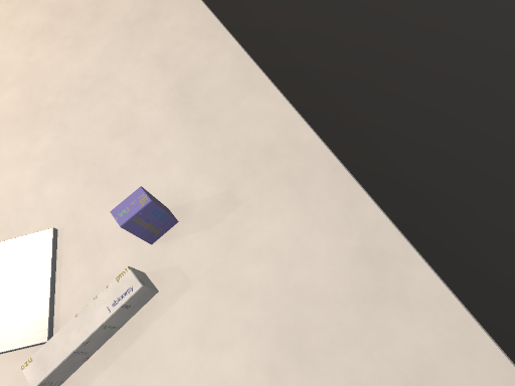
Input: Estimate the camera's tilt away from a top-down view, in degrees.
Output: 26
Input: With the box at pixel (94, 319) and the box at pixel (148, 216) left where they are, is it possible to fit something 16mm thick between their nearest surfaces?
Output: yep
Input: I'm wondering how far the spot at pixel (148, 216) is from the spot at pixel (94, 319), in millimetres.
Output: 114
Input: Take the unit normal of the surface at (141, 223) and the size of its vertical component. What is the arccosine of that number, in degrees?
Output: 90
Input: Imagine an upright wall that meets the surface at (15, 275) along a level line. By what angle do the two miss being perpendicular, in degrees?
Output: 0
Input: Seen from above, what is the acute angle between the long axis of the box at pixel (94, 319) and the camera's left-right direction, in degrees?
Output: 43
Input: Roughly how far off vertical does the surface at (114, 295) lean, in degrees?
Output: 90
